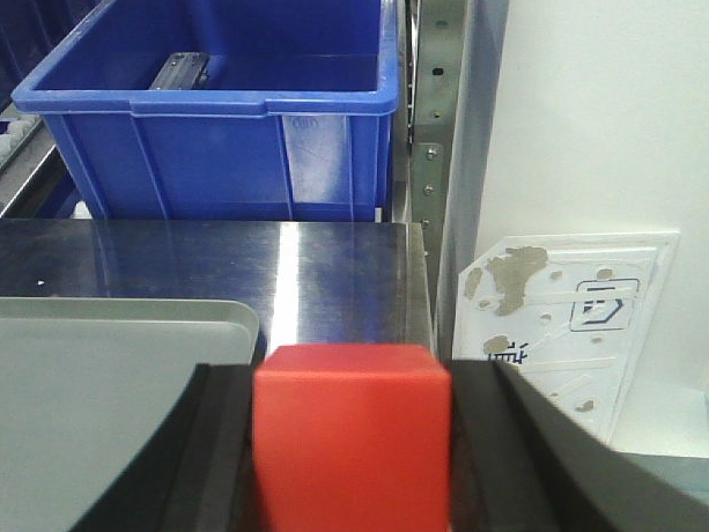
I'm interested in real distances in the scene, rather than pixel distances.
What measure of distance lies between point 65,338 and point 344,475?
42.4 cm

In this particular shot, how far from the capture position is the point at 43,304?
0.468 metres

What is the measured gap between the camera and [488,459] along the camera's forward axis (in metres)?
0.086

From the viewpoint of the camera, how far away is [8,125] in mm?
802

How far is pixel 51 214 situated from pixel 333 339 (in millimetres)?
445

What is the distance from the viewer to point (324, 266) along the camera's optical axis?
1.734ft

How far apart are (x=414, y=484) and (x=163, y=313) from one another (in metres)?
0.404

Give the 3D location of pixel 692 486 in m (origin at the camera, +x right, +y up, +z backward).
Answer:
(0.652, -0.425, -1.144)

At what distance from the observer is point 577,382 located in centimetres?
101.9

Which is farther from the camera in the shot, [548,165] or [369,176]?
[548,165]

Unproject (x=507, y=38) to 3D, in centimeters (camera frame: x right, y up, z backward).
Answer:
(18.1, 27.0, -68.1)

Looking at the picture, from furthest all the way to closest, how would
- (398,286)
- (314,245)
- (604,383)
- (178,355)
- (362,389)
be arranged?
(604,383), (314,245), (398,286), (178,355), (362,389)

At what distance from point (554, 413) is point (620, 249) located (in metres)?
0.853

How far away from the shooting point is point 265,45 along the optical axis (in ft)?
2.956

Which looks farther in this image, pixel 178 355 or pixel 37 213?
pixel 37 213

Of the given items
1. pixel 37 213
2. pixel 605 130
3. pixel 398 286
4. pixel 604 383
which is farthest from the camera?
pixel 604 383

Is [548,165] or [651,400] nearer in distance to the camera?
[548,165]

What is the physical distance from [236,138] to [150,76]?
12.52 inches

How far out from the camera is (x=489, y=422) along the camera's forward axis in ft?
0.306

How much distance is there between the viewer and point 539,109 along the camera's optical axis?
0.730m

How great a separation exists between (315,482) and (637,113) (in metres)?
0.768

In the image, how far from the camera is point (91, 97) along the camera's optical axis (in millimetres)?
509

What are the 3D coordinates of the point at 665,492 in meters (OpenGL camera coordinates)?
(0.038, -0.027, -0.072)
